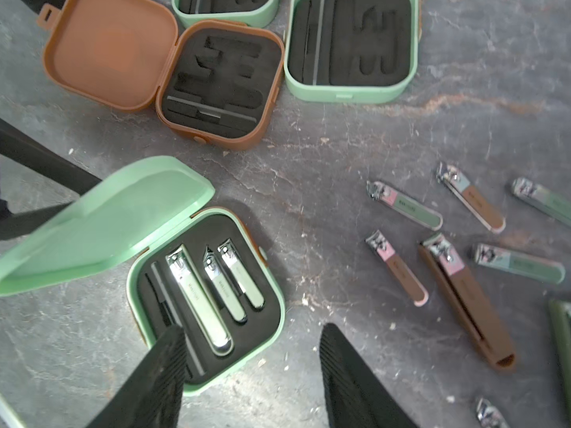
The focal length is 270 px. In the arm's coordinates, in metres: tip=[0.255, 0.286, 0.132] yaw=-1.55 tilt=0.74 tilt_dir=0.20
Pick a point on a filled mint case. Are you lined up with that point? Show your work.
Filled mint case: pixel (280, 317)
Where the gripper would land if it went straight down: (280, 307)
Offset right in the image: about 0.000 m
Offset up in the image: about -0.007 m
Image right, in the arm's axes = (cos(yaw), sin(yaw)) = (cos(-1.55), sin(-1.55)) = (0.021, -1.000)
Image up, in the arm's axes = (-sin(yaw), cos(yaw)) = (1.000, 0.021)
Move = offset right * image right + offset up * image up = 0.000 * (0.021, -1.000) + (-0.007) * (1.000, 0.021) = (-0.007, 0.000) m
Target = tip + move = (0.255, 0.286) + (-0.007, 0.000) = (0.248, 0.286) m
Distance to move = sqrt((-0.007)^2 + 0.000^2) = 0.007 m
Lined up (within 0.02 m)? 0.007 < 0.02, so yes
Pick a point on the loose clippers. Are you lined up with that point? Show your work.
Loose clippers: pixel (464, 294)
Where the gripper would land if it went straight down: (280, 307)
Offset right in the image: about 0.127 m
Offset up in the image: about 0.011 m
Image right, in the arm's axes = (cos(yaw), sin(yaw)) = (cos(-1.55), sin(-1.55)) = (0.021, -1.000)
Image up, in the arm's axes = (-sin(yaw), cos(yaw)) = (1.000, 0.021)
Move = offset right * image right + offset up * image up = 0.127 * (0.021, -1.000) + 0.011 * (1.000, 0.021) = (0.014, -0.127) m
Target = tip + move = (0.255, 0.286) + (0.014, -0.127) = (0.269, 0.159) m
Distance to move = sqrt(0.014^2 + (-0.127)^2) = 0.128 m
Lined up (within 0.02 m)? 0.128 >= 0.02, so no
